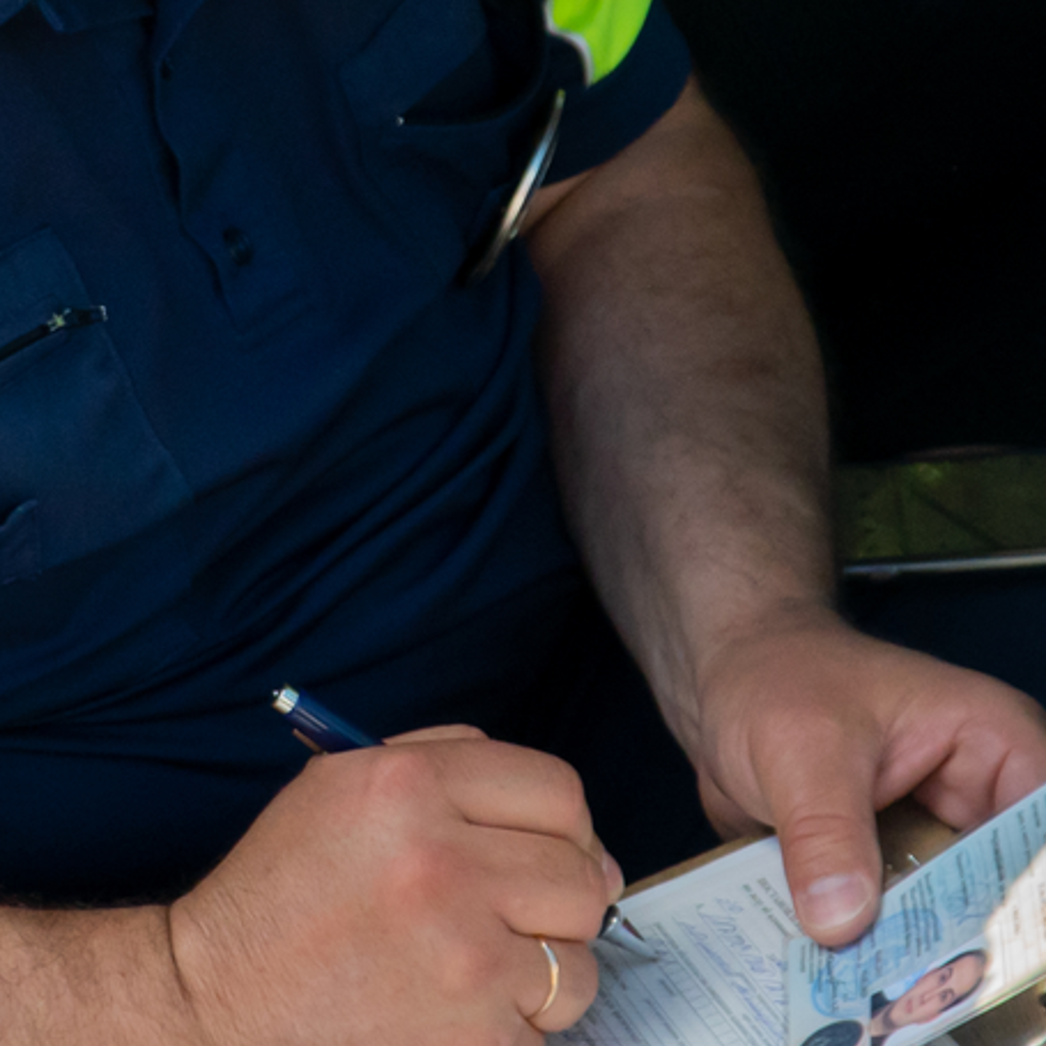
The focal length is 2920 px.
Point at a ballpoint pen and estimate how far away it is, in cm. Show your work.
Location: (350, 736)
Edges: (277, 695), (654, 952)
Apparent span = sqrt((654 - 277)^2 + (952 - 695)^2) = 456 px
Actual span ≈ 11.7 cm
Distance = focal length * actual span / apparent span = 2920 * 11.7 / 456 = 74.9 cm
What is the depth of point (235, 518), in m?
0.80
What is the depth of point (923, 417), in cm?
109.3
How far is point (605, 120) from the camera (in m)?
0.95
